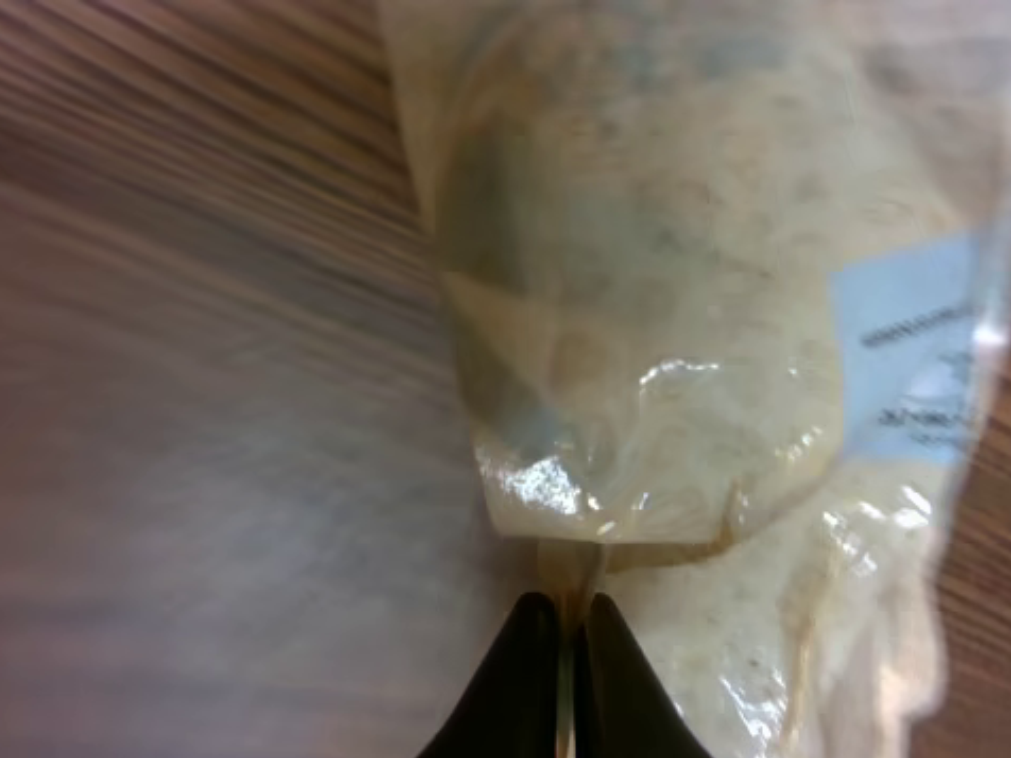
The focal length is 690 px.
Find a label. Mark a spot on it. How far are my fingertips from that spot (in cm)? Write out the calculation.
Where the fingertips would meet: pixel (563, 632), depth ≈ 9.5 cm
Label: pixel (903, 294), depth ≈ 15.3 cm
Forward = object depth - fingertip depth = 15.3 - 9.5 = 5.8 cm
Right of the fingertips ≈ 7.6 cm
Down from the fingertips ≈ -5.4 cm
Total distance = √(forward² + right² + down²) = √(5.8² + 7.6² + (-5.4)²) = 11.0 cm
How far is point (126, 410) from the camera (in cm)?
14.4
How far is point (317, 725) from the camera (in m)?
0.177
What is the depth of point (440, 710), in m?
0.181
